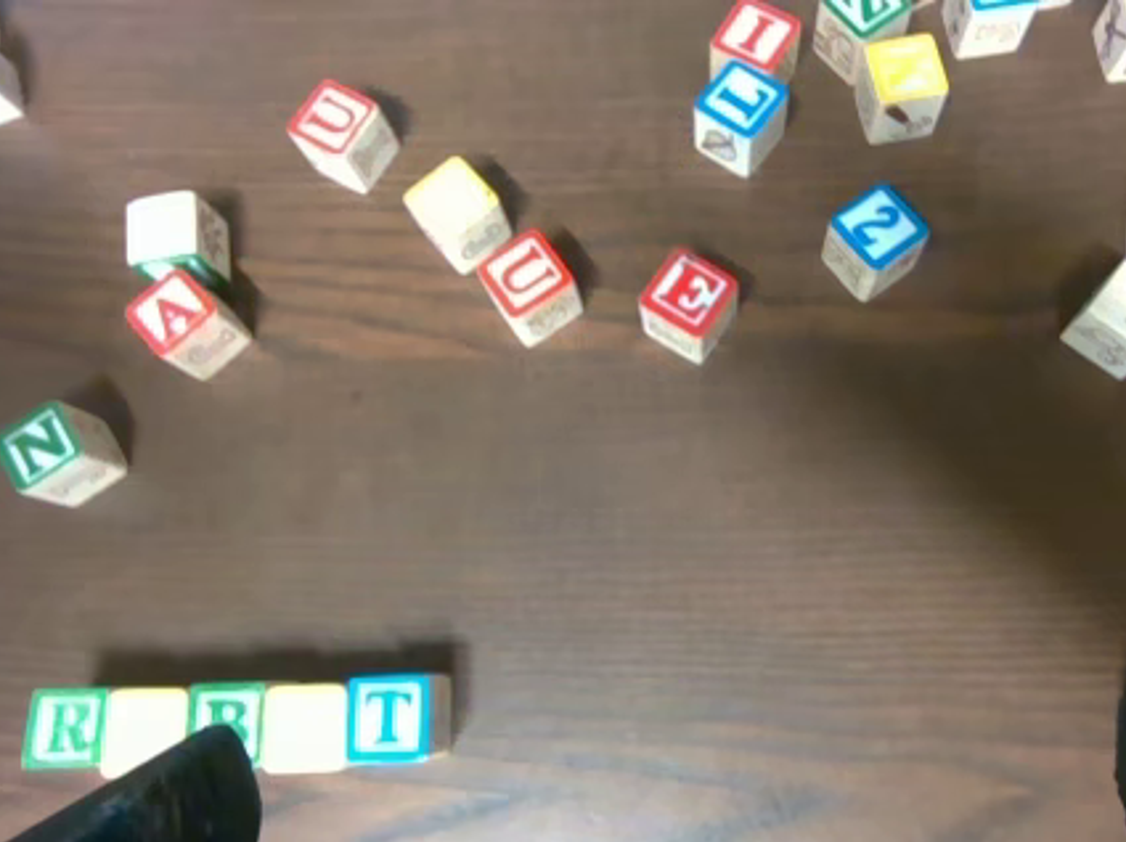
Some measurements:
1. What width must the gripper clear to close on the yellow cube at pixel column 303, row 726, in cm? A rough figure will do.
Somewhere near 3 centimeters.
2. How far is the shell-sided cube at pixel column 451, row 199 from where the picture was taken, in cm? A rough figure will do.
Roughly 36 centimeters from the viewpoint.
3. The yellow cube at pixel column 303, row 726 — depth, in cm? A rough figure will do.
It's about 31 centimeters away.
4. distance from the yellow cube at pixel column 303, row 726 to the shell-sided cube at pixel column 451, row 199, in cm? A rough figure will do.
About 21 centimeters.
